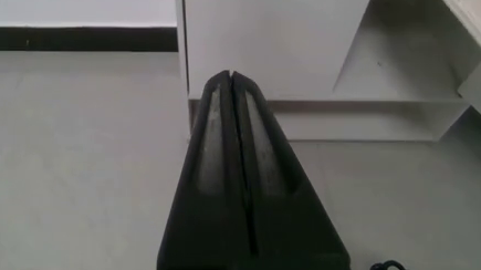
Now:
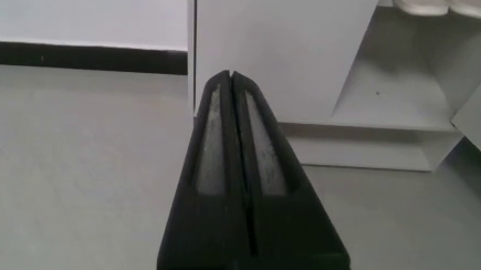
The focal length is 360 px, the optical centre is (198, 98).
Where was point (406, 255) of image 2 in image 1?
[410, 228]
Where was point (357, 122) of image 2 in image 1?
[359, 96]
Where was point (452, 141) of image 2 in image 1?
[458, 110]
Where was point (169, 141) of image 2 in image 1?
[165, 122]
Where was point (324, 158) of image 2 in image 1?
[325, 133]
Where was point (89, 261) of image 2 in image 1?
[89, 251]
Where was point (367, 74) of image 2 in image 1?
[369, 45]
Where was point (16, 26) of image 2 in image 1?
out of view
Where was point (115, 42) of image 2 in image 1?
[102, 21]
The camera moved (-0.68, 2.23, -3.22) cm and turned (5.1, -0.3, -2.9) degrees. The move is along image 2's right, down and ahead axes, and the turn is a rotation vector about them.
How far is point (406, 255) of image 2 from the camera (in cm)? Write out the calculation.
In image 1: (410, 228)
Lens distortion: small
With the camera's turn undone = (410, 228) rotated by (-5.1, 0.3, 2.9) degrees = (413, 277)
Parallax in y = 277 − 255 = 22 px
Pixels from centre = 277 − 98 = 179 px
Depth = (focal length × move down − pixels from centre × move ahead) / parallax = (360 × 2.23 − 179 × (-3.22)) / 22 = (802.8 − (-576.38)) / 22 = 1379.18 / 22 = 62.7 cm
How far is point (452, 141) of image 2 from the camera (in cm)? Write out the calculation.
In image 1: (458, 110)
Lens distortion: too large to triangulate
Estimated depth ≈ 68.7 cm
